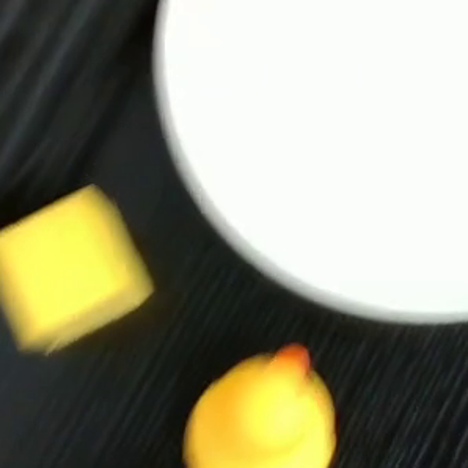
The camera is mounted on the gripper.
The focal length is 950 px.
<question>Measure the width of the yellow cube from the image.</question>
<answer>5.4 centimetres</answer>
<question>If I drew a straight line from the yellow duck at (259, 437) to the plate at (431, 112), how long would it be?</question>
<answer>13.9 centimetres</answer>
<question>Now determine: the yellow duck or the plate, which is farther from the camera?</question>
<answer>the plate</answer>
